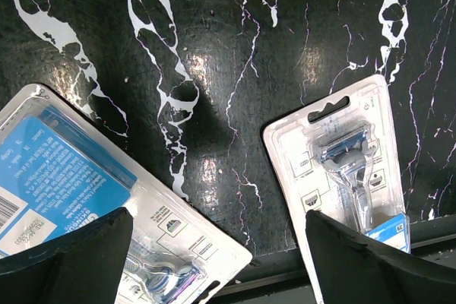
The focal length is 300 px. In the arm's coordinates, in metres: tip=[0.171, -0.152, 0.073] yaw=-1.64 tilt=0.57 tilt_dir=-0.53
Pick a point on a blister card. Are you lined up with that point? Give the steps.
Blister card: pixel (335, 163)
Where the gripper would land: (196, 172)
Gap right in the picture ≈ 0.101 m
Gap up in the picture ≈ 0.005 m
Picture right, in the arm's axes = (cos(yaw), sin(yaw)) = (cos(-1.64), sin(-1.64)) = (-0.069, -0.998)
Picture up, in the arm's axes = (-sin(yaw), cos(yaw)) = (0.998, -0.069)
Move = gap right × picture right + gap up × picture up = 0.101 × (-0.069, -0.998) + 0.005 × (0.998, -0.069) = (-0.002, -0.101) m
Goal = tip + move = (0.171, -0.152) + (-0.002, -0.101) = (0.169, -0.253) m
Distance to move = √((-0.002)² + (-0.101)²) = 0.101 m
Lined up (within 0.02 m)? 0.101 ≥ 0.02, so no
